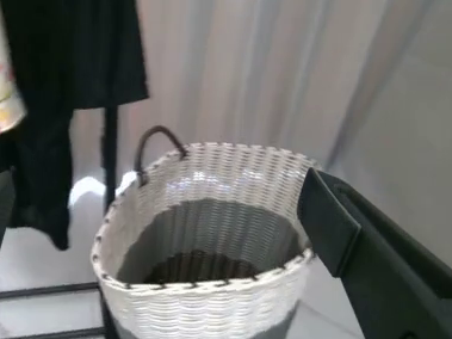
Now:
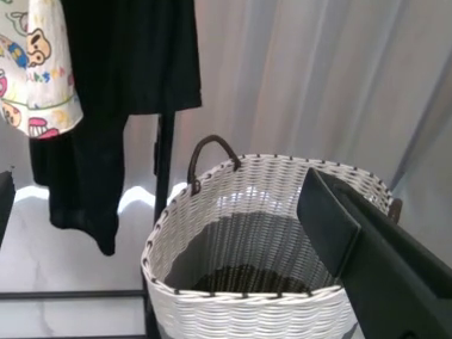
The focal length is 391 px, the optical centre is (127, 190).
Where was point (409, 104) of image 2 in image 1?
[340, 89]
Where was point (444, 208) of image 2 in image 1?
[373, 185]
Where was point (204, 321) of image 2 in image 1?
[157, 313]
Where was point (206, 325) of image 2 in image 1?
[159, 316]
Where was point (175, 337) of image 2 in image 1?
[131, 329]
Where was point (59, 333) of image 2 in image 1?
[14, 333]
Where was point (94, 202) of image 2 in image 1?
[44, 198]
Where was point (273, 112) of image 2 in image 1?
[217, 100]
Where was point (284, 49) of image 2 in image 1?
[224, 38]
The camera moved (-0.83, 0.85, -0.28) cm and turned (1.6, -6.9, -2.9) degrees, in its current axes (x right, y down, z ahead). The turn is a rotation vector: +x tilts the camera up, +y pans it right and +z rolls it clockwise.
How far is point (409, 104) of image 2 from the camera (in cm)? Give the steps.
Match in image 1: (340, 89)
Lens distortion: too large to triangulate
Depth by eye: about 125.3 cm
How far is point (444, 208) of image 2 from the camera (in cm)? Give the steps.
Match in image 1: (373, 185)
Lens distortion: too large to triangulate
Depth by eye: about 118.5 cm
